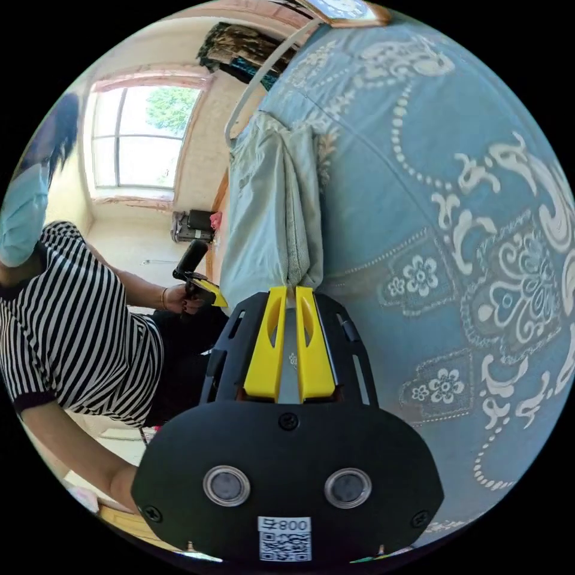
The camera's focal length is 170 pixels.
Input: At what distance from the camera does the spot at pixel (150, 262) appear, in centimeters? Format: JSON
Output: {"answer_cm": 206.3}
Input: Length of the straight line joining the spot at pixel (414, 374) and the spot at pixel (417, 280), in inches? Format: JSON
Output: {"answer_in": 2.6}
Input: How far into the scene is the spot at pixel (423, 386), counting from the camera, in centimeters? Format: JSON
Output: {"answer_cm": 8.3}
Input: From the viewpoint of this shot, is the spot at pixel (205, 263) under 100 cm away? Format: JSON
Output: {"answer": false}
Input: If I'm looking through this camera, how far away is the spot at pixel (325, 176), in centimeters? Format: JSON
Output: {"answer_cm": 16.0}
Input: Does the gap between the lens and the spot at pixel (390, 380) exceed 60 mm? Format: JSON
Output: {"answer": true}
